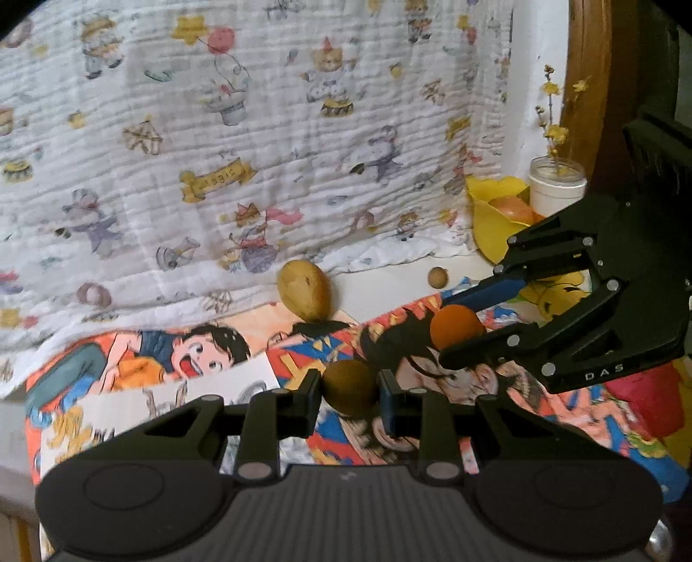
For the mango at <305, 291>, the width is 6cm.
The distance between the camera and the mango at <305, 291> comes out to 32cm.
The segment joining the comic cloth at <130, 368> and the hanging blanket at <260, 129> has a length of 26cm.
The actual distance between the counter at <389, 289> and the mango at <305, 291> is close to 12cm.
